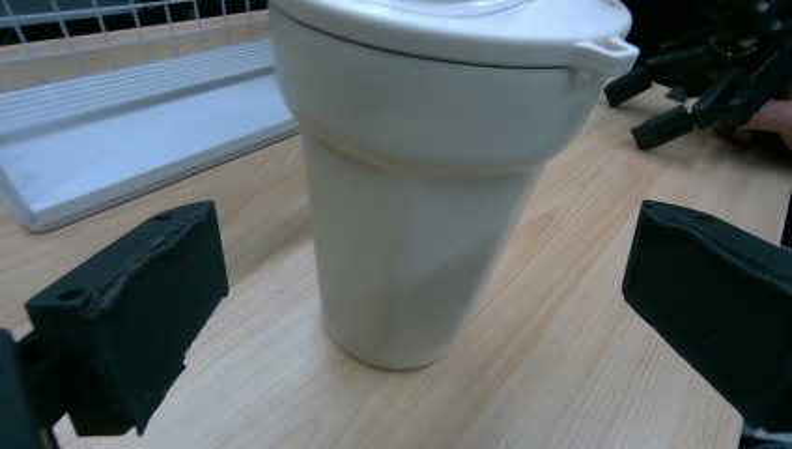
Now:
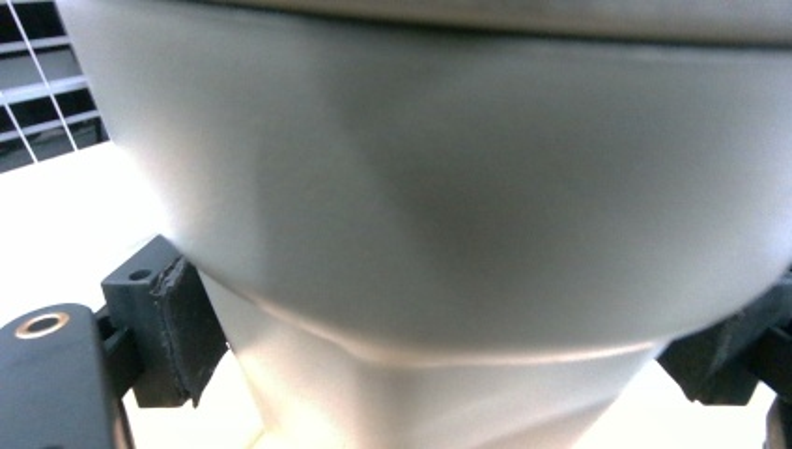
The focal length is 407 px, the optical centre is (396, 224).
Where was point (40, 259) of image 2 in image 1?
[92, 92]
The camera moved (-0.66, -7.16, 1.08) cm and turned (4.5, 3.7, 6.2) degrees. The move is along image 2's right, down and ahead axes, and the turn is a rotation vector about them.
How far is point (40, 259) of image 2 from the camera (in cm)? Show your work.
In image 1: (92, 92)
Lens distortion: small
Without the rotation = (92, 92) rotated by (-4.5, -3.7, -6.2) degrees = (44, 156)
Disparity in y = 156 − 259 = -103 px
Pixels from centre = 156 − 224 = -68 px
Depth = (focal length × move down − pixels from centre × move ahead) ÷ disparity = (407 × (-7.16) − (-68) × 1.08) ÷ (-103) = (-2914.12 − (-73.44)) ÷ (-103) = -2840.68 ÷ (-103) = 27.6 cm
